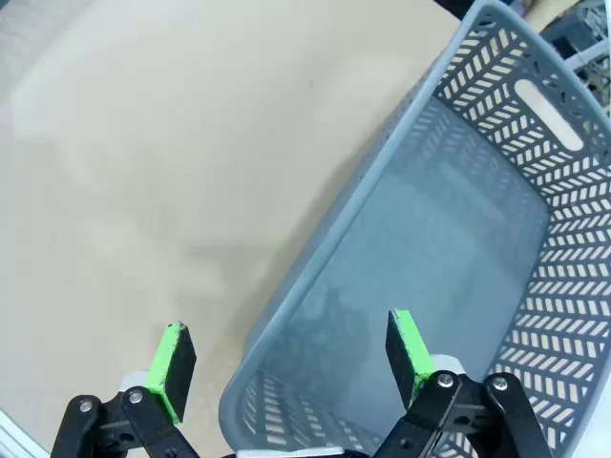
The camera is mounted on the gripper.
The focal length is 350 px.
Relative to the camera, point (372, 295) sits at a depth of 26.0 cm.
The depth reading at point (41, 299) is 21.3 cm.
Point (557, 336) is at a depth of 22.2 cm.
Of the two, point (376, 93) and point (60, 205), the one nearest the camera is point (60, 205).
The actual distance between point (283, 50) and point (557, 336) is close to 33.5 cm.
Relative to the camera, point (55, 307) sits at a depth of 21.5 cm.
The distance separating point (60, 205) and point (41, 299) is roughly 7.5 cm.
